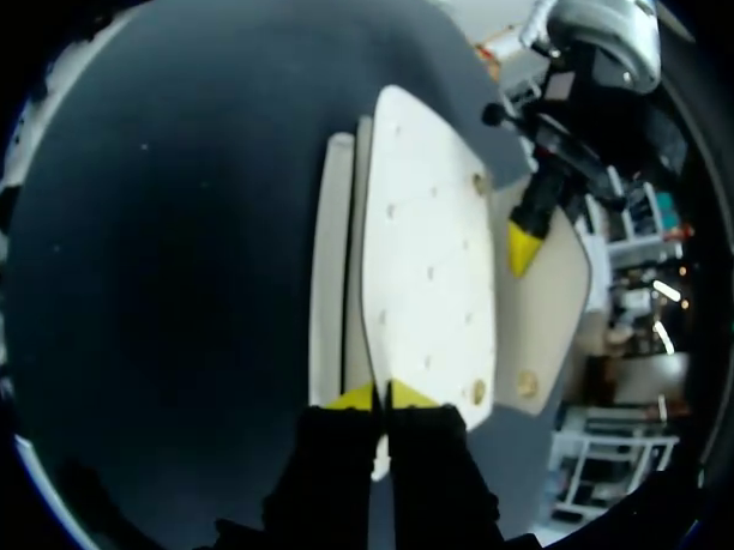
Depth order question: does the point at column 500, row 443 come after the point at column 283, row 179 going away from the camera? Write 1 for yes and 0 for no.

1

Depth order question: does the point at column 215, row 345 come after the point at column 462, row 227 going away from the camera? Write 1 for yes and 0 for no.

0

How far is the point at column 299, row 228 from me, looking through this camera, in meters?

0.145

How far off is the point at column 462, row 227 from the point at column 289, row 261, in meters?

0.107

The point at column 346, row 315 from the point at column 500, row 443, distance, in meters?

0.259

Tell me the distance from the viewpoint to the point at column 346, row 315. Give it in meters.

0.145

